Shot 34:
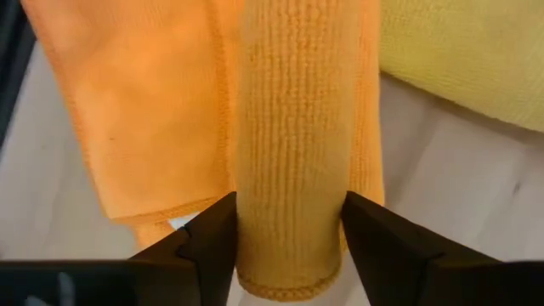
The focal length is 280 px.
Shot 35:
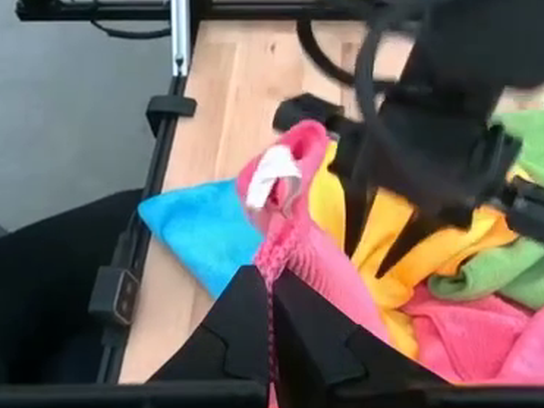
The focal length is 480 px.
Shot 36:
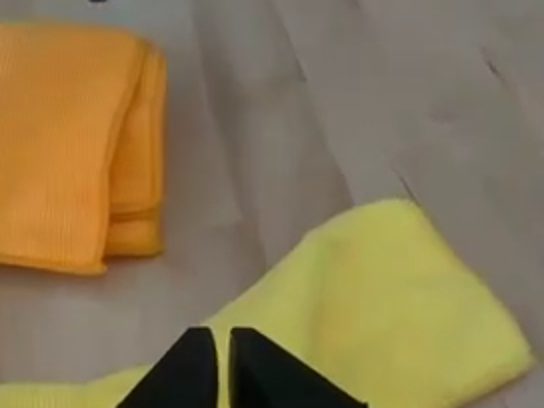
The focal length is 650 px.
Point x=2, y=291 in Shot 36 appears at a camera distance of 27 cm.
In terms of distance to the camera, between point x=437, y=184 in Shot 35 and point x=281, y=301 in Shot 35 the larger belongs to point x=437, y=184 in Shot 35.
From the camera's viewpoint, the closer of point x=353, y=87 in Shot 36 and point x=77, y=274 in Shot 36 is point x=77, y=274 in Shot 36.
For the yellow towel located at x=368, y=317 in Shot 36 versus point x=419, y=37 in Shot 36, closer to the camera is the yellow towel located at x=368, y=317 in Shot 36.
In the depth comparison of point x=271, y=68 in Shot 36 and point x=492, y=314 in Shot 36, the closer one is point x=492, y=314 in Shot 36.
